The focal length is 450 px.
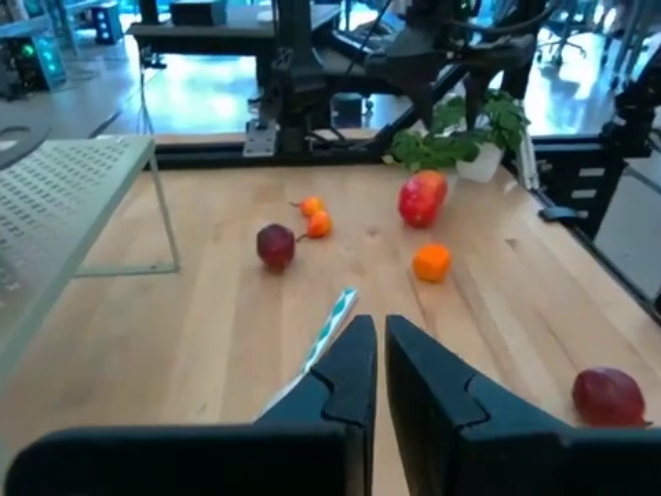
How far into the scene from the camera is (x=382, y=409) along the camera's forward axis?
1.162ft

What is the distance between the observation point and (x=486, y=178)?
69.9 cm

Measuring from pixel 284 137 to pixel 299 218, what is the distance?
0.207 m

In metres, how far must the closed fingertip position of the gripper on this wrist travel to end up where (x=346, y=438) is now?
0.074

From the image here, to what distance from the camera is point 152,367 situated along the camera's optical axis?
39.3 centimetres

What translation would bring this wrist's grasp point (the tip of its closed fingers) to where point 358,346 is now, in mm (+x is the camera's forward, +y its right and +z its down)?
(-24, -6, -1)

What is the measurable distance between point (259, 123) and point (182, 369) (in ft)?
1.908

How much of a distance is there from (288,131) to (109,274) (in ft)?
1.251

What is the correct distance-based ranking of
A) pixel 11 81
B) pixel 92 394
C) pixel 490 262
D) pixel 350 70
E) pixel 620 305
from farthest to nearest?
pixel 11 81 > pixel 350 70 > pixel 490 262 > pixel 620 305 > pixel 92 394

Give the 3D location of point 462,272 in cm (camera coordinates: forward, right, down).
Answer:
(50.9, 15.1, 2.8)

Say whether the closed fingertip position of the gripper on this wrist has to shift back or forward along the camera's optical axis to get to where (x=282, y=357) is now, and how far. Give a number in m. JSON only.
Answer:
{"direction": "forward", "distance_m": 0.292}

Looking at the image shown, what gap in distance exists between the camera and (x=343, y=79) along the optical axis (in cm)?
107.8

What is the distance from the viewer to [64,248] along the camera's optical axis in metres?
0.274

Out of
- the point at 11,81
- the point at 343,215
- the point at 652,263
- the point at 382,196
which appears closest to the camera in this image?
the point at 343,215

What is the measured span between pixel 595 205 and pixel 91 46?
5.990 metres

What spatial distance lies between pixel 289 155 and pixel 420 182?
0.261m

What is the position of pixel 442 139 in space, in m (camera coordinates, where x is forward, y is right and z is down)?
(0.678, 0.171, -0.165)

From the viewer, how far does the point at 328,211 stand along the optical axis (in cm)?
62.8

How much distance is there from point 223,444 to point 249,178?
0.706 m

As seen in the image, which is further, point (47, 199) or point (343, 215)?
point (343, 215)

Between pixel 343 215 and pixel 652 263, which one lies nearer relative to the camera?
pixel 343 215

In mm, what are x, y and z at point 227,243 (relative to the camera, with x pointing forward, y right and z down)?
(559, -128, -6)

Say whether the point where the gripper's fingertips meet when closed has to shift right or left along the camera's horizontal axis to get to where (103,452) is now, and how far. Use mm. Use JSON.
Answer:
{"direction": "left", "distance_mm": 29}

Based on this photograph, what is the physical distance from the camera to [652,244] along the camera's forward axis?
7.062 ft

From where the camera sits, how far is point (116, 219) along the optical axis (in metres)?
0.606

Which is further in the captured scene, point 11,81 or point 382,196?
point 11,81

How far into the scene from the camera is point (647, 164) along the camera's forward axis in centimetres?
295.8
